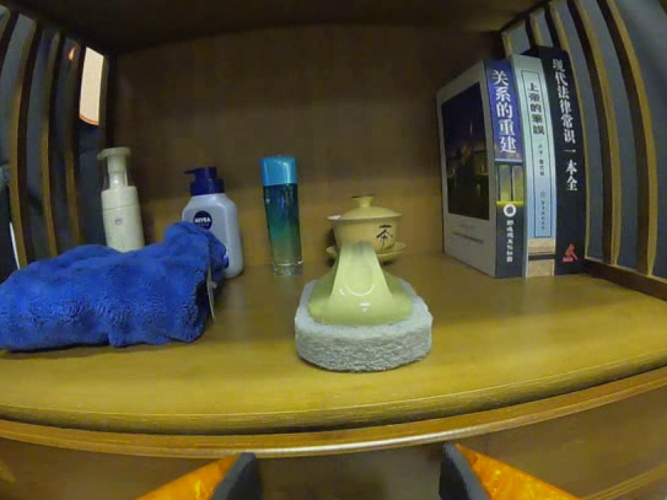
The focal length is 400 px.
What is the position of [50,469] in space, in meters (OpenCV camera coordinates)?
(-0.137, 0.112, 0.126)

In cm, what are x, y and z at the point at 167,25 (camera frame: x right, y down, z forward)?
(-20.6, -33.3, 39.7)

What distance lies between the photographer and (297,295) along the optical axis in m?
0.348

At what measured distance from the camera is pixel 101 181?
413mm

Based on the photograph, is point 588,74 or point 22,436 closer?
point 22,436

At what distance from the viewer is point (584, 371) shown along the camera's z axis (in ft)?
0.531

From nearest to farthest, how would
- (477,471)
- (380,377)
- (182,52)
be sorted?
(477,471) → (380,377) → (182,52)

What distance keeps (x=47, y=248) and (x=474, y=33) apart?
615mm

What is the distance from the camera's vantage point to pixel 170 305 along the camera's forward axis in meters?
0.226

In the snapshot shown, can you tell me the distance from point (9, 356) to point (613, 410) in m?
0.374

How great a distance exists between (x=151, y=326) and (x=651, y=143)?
0.413m

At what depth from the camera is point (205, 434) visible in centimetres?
14.9

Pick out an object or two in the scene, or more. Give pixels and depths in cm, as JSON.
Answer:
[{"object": "white pump bottle", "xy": [119, 202], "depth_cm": 40.5}, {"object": "slim blue bottle", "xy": [281, 211], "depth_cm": 42.8}, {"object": "drawer", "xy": [333, 482], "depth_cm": 13.0}, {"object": "blue towel", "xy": [100, 295], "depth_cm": 21.3}, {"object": "lidded cup", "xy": [366, 224], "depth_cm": 42.3}, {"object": "pale scrubber", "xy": [362, 316], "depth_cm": 19.6}]

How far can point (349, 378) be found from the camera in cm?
18.1

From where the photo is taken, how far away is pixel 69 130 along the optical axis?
0.354 meters

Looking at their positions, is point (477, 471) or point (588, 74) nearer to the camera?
point (477, 471)

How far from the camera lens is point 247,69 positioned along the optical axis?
470mm

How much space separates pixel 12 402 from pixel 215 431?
0.127 meters
